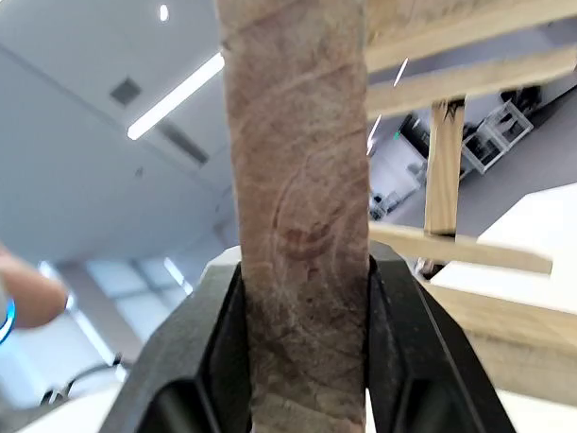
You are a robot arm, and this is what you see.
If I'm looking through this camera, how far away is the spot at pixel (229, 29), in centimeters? The camera is separated from the spot at pixel (229, 29) by 6.8 cm.
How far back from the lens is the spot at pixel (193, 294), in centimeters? The spot at pixel (193, 294) sits 6.6 cm from the camera.
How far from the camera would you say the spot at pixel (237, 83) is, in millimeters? From the viewpoint of this photo, the spot at pixel (237, 83) is 69 mm away.
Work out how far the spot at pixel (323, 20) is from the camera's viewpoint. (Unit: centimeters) The z-distance from the camera to the spot at pixel (323, 20) is 6.6 cm.
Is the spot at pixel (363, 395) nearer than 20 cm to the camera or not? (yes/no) Yes.
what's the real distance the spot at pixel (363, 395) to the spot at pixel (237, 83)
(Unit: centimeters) The direct distance between the spot at pixel (363, 395) and the spot at pixel (237, 83) works out to 8.3 cm.
